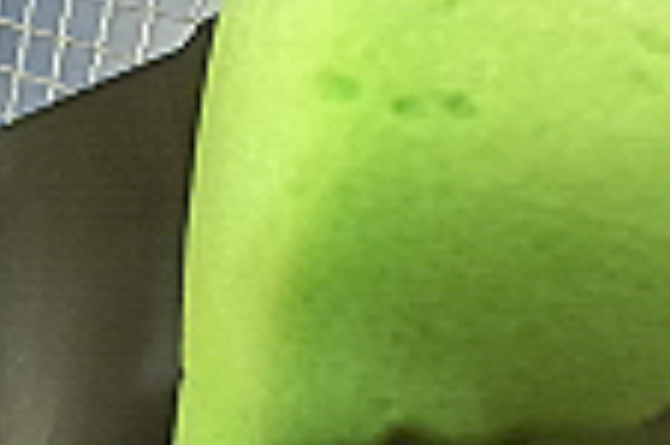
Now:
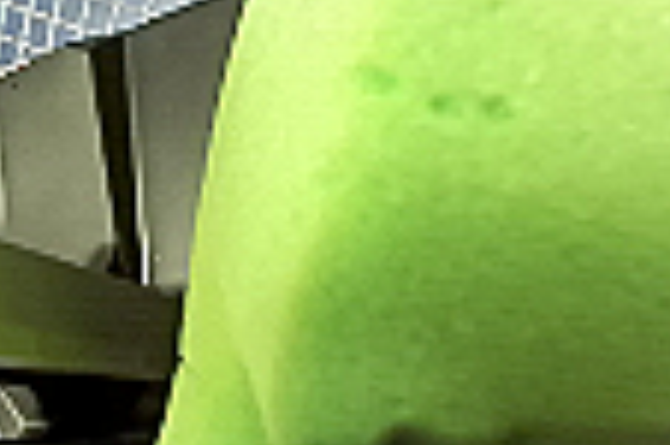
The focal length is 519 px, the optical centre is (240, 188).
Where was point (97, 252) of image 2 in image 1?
out of view
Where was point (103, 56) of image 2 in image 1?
out of view
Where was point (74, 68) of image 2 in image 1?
out of view
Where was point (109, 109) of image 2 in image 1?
out of view
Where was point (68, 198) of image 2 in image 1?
out of view
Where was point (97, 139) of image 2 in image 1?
out of view
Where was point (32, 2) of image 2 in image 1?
out of view
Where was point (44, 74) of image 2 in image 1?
out of view
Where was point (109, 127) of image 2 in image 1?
out of view
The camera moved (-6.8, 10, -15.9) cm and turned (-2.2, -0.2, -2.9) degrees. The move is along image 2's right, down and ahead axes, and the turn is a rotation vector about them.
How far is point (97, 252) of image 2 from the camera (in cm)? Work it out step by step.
Match in image 1: out of view, so can't triangulate
Depth by eye ≈ 44.8 cm
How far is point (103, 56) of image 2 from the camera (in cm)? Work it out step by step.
Match in image 1: out of view, so can't triangulate
Depth by eye ≈ 47.5 cm
